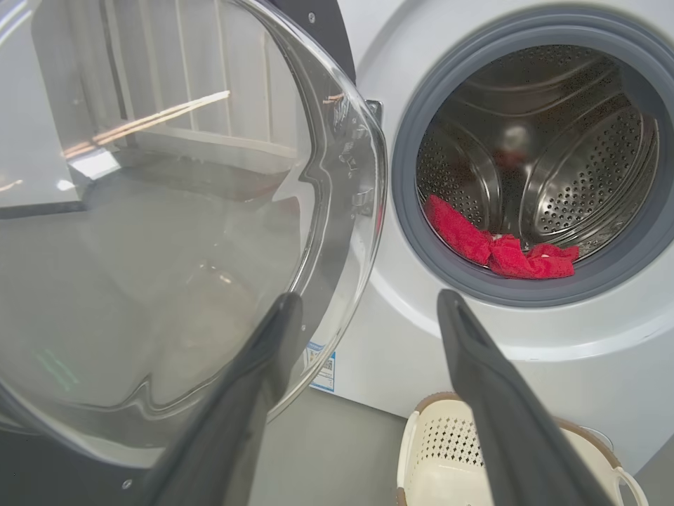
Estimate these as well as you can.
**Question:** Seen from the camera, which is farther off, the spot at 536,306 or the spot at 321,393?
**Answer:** The spot at 321,393.

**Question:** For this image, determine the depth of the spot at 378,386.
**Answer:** About 0.590 m.

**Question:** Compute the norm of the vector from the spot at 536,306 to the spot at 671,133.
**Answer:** About 0.243 m.

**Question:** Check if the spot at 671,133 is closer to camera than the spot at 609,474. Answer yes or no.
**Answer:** Yes.

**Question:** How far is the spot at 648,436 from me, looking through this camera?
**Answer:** About 0.430 m.

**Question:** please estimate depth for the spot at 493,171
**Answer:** About 0.636 m.

